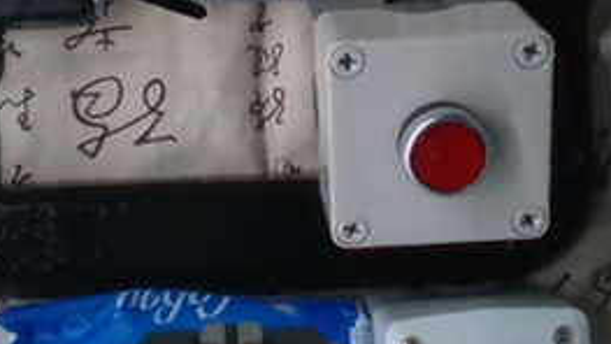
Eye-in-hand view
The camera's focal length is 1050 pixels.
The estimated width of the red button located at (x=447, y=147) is 2.3 centimeters.
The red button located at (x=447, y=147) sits 31.4 centimeters from the camera.
